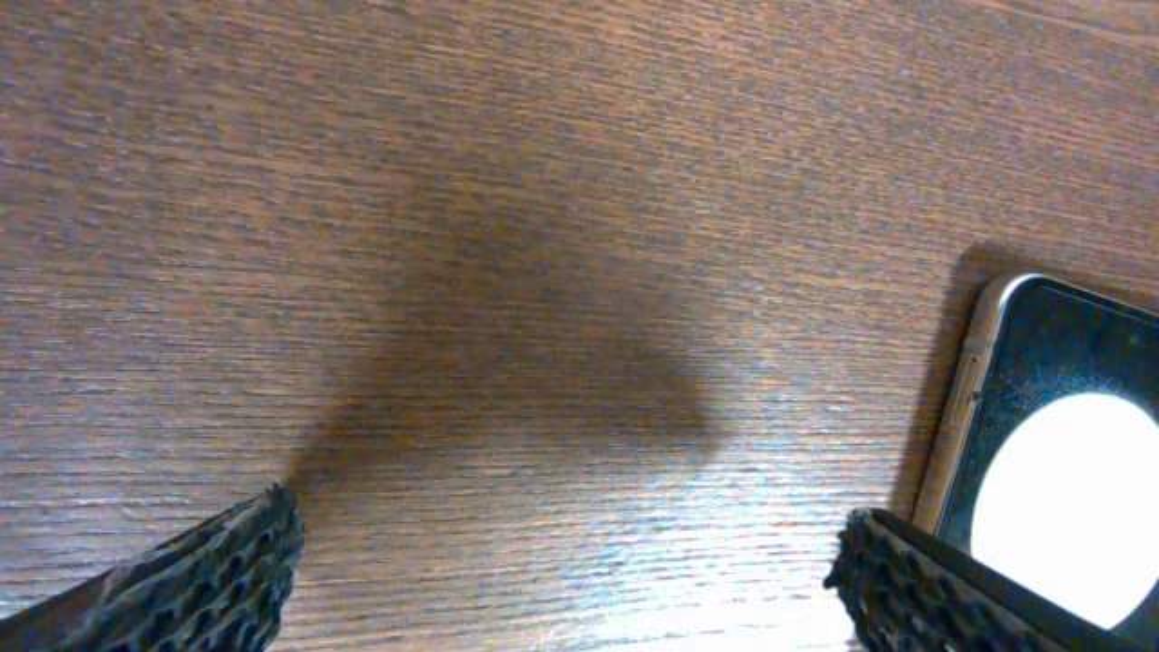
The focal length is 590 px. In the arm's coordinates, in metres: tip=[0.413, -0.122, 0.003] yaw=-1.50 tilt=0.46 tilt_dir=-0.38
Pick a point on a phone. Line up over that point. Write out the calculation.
Phone: at (1040, 488)
Where the gripper would land: (559, 504)
Offset right in the image ≈ 0.110 m
Offset up in the image ≈ -0.003 m
Image right, in the arm's axes = (cos(yaw), sin(yaw)) = (cos(-1.50), sin(-1.50)) = (0.071, -0.997)
Image up, in the arm's axes = (-sin(yaw), cos(yaw)) = (0.997, 0.071)
Move = offset right × image right + offset up × image up = 0.110 × (0.071, -0.997) + (-0.003) × (0.997, 0.071) = (0.005, -0.110) m
Goal = tip + move = (0.413, -0.122) + (0.005, -0.110) = (0.418, -0.232) m
Length of the move = √(0.005² + (-0.110)²) = 0.110 m
Lined up already (within 0.02 m)? 0.110 ≥ 0.02, so no
